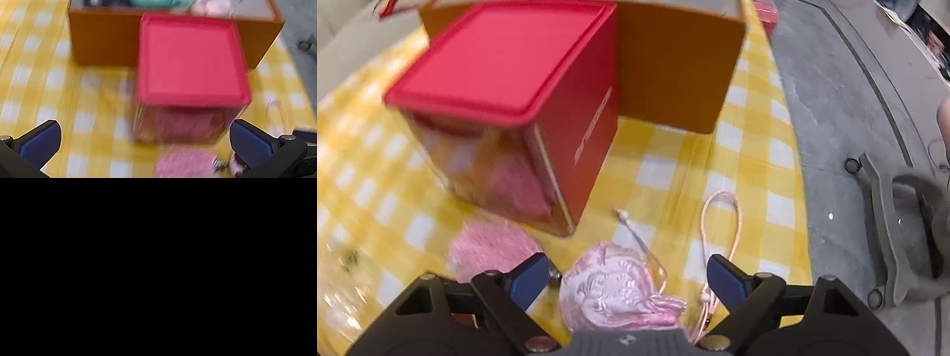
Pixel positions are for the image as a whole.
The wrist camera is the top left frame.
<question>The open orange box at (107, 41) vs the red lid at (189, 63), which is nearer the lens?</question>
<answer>The red lid.</answer>
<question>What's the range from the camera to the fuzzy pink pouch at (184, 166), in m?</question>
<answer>Roughly 0.310 m.</answer>
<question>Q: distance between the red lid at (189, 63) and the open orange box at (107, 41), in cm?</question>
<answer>Roughly 11.7 cm.</answer>
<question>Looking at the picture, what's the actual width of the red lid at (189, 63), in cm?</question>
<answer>Roughly 11.3 cm.</answer>
